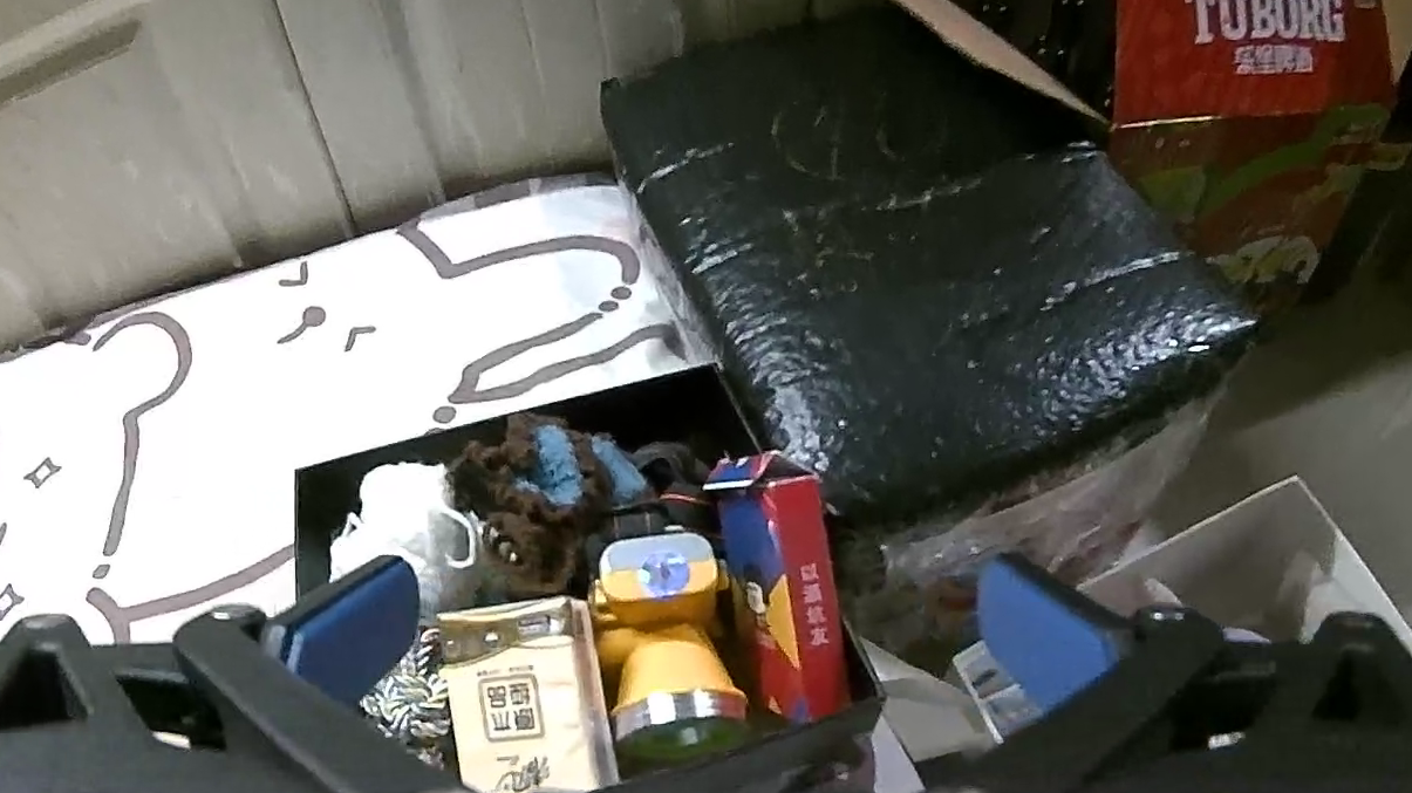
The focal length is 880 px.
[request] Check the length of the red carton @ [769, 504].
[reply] 9.6 centimetres.
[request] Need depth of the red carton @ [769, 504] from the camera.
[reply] 29.2 centimetres.
